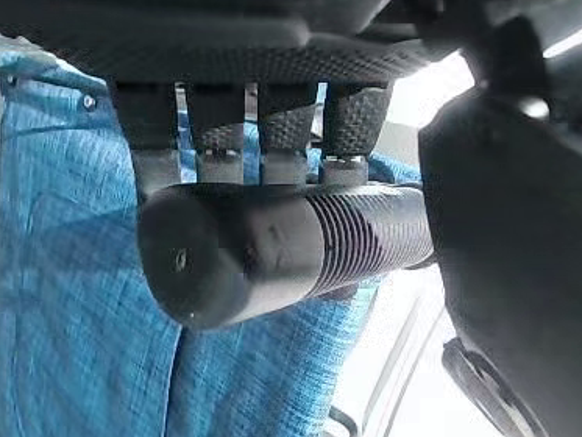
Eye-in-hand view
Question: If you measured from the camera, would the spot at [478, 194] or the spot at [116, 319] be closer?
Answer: The spot at [478, 194].

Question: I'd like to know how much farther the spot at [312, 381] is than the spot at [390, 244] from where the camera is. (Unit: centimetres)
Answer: About 10.5 centimetres.

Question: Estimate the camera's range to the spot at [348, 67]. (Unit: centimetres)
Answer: About 8.1 centimetres.

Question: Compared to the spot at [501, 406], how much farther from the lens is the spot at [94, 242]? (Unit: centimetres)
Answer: About 22.2 centimetres.

